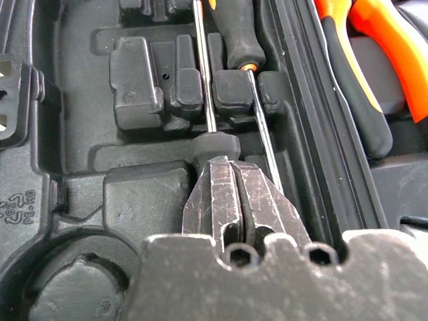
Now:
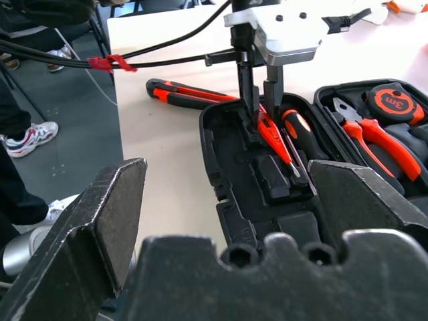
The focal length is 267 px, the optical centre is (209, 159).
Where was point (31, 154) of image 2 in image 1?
out of view
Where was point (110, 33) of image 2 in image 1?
out of view
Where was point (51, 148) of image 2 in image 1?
out of view
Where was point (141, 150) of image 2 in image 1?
out of view
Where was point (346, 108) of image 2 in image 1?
out of view
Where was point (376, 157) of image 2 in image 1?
[360, 66]
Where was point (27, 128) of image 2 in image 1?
out of view
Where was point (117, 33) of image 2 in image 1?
out of view
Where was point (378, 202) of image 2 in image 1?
on the gripper
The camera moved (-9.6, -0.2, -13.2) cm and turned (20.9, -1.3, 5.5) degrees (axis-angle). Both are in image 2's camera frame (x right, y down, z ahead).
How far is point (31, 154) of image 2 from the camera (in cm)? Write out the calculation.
Match in image 1: out of view, so can't triangulate
Depth by eye ~ 115.6 cm
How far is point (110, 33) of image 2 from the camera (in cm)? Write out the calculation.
Match in image 1: out of view, so can't triangulate
Depth by eye ~ 50.7 cm
